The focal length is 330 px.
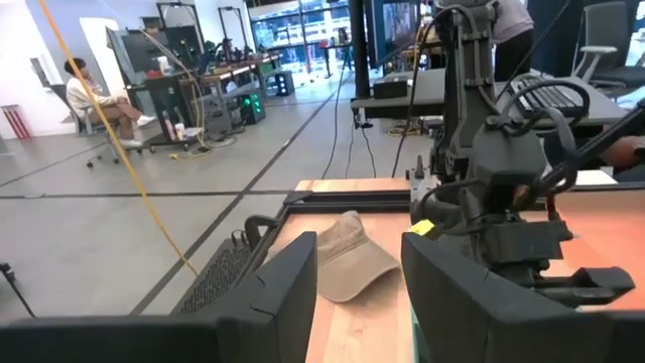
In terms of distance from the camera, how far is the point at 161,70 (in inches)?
169.13

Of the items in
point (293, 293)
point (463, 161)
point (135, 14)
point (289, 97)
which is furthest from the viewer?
point (289, 97)

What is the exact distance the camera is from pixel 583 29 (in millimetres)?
3002

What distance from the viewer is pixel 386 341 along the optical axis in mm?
434

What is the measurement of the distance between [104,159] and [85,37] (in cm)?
179.0

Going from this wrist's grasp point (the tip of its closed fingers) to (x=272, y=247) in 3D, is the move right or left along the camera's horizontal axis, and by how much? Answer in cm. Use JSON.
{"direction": "left", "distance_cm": 11.7}

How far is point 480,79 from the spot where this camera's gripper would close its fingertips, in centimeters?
38.7

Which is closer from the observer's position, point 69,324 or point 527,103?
point 69,324

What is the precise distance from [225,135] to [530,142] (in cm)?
494.0

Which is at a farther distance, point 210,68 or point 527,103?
point 210,68

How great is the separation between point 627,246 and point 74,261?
9.836 ft

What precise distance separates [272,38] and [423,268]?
6089 mm

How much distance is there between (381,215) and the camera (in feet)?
2.364

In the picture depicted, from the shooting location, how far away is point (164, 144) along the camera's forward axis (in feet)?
15.633

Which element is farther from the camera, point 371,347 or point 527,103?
point 527,103

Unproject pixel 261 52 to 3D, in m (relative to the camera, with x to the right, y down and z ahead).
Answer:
(-1.084, -2.245, 5.547)

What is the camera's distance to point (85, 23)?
4.591m

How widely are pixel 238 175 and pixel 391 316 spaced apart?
3.167 meters

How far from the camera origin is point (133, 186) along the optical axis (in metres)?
3.577

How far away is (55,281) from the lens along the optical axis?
7.113 ft

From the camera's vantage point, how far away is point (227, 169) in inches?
143.98

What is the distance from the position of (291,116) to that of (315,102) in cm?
65.3

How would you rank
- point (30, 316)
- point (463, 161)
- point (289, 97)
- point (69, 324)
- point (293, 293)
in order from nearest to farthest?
point (69, 324)
point (293, 293)
point (463, 161)
point (30, 316)
point (289, 97)

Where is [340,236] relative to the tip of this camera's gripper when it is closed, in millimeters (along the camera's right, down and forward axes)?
(17, 74, 482)

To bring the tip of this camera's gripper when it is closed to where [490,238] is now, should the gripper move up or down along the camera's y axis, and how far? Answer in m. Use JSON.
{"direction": "down", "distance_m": 0.031}

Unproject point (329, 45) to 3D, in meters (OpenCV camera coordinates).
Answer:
(0.065, -2.308, 5.415)

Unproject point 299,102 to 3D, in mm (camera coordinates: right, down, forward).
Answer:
(-465, -1512, 6000)
